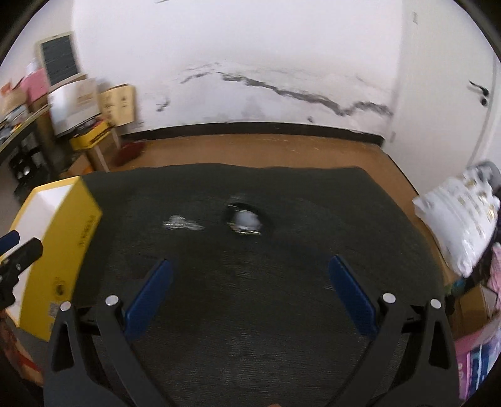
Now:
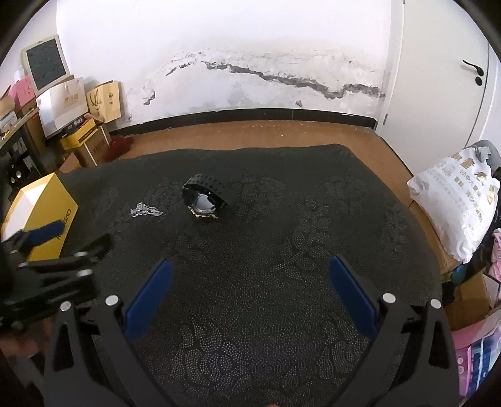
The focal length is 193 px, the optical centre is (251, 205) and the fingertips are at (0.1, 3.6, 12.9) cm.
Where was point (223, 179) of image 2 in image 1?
[259, 197]
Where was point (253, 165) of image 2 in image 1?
[283, 184]
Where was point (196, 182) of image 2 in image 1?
[237, 199]
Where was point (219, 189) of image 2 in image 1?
[255, 206]
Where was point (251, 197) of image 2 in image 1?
[281, 214]
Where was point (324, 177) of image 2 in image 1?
[342, 197]
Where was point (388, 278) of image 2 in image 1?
[393, 287]
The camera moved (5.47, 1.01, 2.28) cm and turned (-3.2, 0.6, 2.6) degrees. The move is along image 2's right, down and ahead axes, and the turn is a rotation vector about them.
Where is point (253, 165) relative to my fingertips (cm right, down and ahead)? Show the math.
Match in image 1: (283, 184)
Lens distortion: small
Corrected for the turn = (283, 184) rotated by (3.2, -0.6, -2.6) degrees = (280, 172)
Disparity in x = 280 − 253 = 27 px
Pixels from centre = 280 − 251 = 29 px
Depth = (focal length × move right − pixels from centre × move ahead) / disparity = (193 × 5.47 − 29 × 2.28) / 27 = (1055.71 − 66.12) / 27 = 989.59 / 27 = 36.7 cm
Right of the camera = (x − centre x) × depth / focal length = (253 − 251) × 36.7 / 193 = 0.4 cm
Down from the camera = (y − centre y) × depth / focal length = (165 − 205) × 36.7 / 193 = -7.6 cm
Offset = (right, down, depth) − fingertips = (0.4, -7.6, 36.7) − (0.1, 3.6, 12.9) = (0.3, -11.2, 23.8) cm
Between the fingers? no
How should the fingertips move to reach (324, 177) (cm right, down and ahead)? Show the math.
Match in image 1: (342, 197)
Lens distortion: too large to triangulate
Depth ≈ 33.5 cm
Right of the camera ≈ 13.4 cm
Down from the camera ≈ -5.0 cm
Offset = (right, down, depth) − fingertips = (13.4, -5.0, 33.5) − (0.1, 3.6, 12.9) = (13.3, -8.6, 20.6) cm
Between the fingers? no
